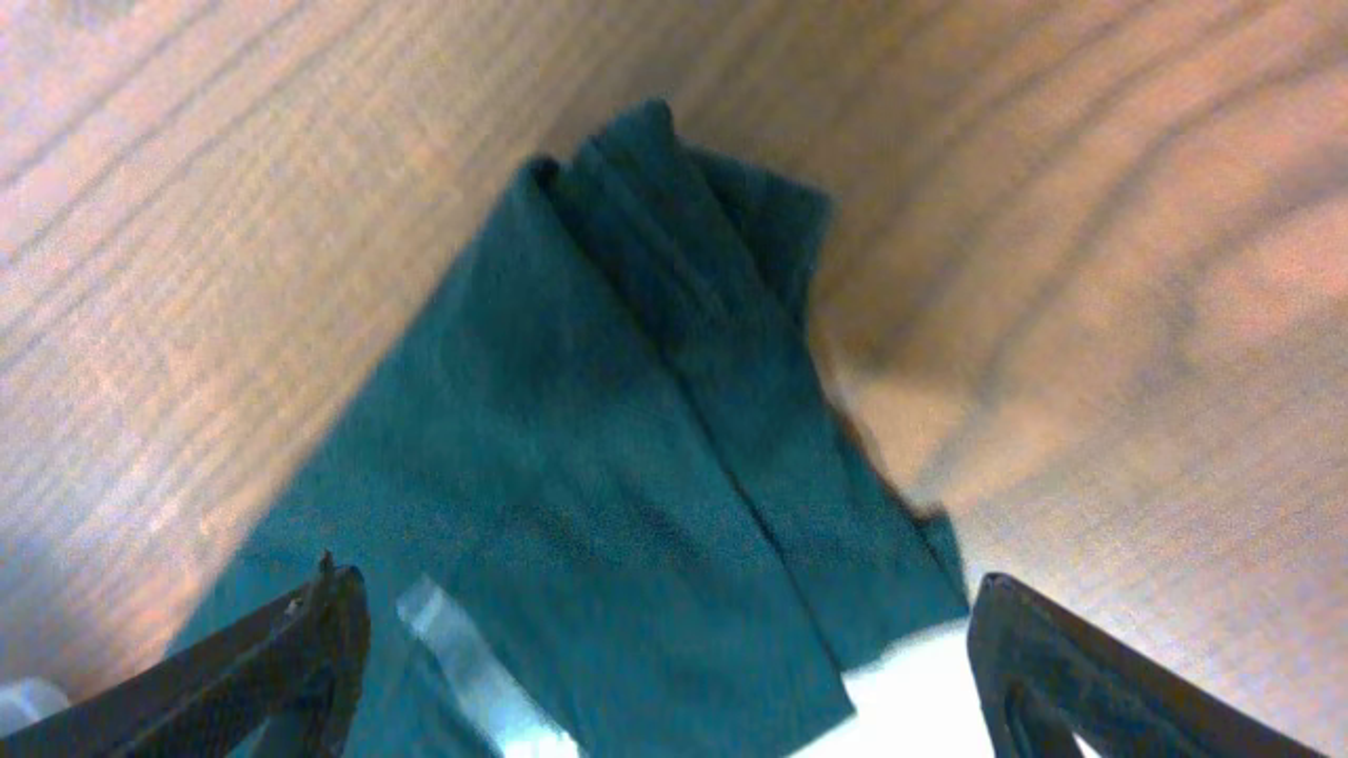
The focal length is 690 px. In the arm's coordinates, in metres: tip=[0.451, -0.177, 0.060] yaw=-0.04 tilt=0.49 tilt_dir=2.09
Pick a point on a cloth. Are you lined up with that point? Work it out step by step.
Cloth: at (613, 464)
Where the gripper would land: (744, 523)
Error right in the image ≈ -0.031 m
Error up in the image ≈ 0.013 m
Image right, in the arm's axes = (cos(yaw), sin(yaw)) = (cos(-0.04), sin(-0.04)) = (0.999, -0.040)
Image up, in the arm's axes = (-sin(yaw), cos(yaw)) = (0.040, 0.999)
Move = error right × image right + error up × image up = -0.031 × (0.999, -0.040) + 0.013 × (0.040, 0.999) = (-0.030, 0.014) m
Target = tip + move = (0.451, -0.177) + (-0.030, 0.014) = (0.421, -0.163) m
Length of the move = √((-0.030)² + 0.014²) = 0.033 m
Lined up (within 0.02 m)? 0.033 ≥ 0.02, so no
